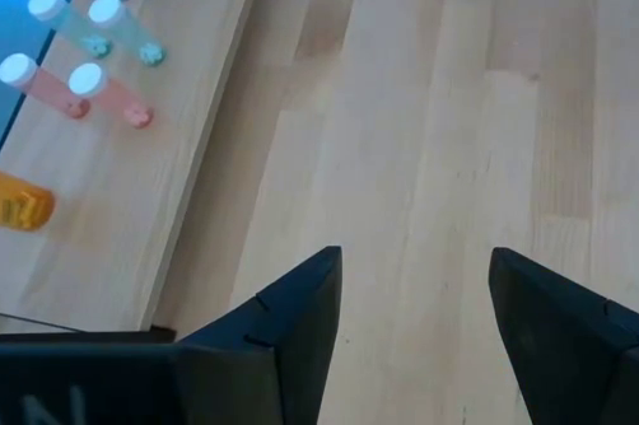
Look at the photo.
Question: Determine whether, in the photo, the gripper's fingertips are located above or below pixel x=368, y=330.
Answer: Above

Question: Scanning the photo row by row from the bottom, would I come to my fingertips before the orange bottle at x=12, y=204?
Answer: Yes

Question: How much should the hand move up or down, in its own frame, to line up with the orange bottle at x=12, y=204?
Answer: Down 5.7 centimetres

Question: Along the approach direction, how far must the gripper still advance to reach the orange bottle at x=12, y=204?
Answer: ~20.4 centimetres

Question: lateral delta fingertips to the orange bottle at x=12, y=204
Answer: Left 30.1 centimetres

